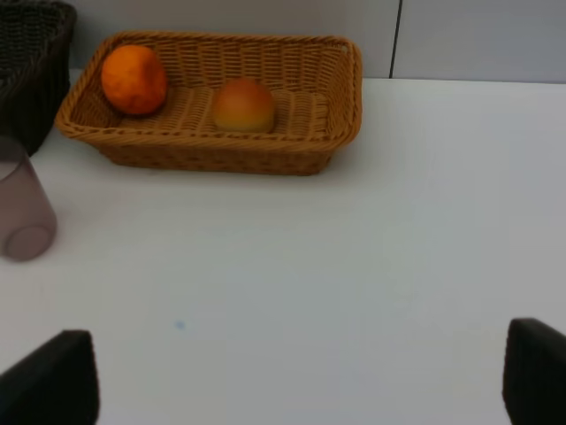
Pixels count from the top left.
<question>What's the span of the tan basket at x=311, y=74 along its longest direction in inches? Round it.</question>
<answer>~12 inches.</answer>
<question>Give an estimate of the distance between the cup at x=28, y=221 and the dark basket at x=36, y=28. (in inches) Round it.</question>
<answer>~11 inches.</answer>
